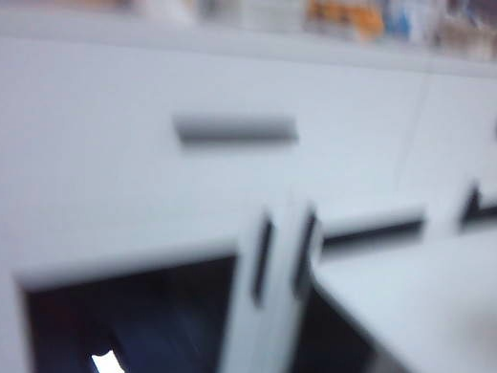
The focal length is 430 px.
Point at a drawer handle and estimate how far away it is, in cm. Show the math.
Position in the image: (217, 129)
Edges: (235, 117), (236, 144)
Size in pixels = sqrt((236 - 235)^2 + (144 - 117)^2) = 27 px
Real size: about 3.0 cm
Distance = focal length * real size / size in pixels = 430 * 3.0 / 27 = 47.8 cm
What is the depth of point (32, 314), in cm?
48.4
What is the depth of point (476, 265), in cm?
72.6
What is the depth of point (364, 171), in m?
0.65
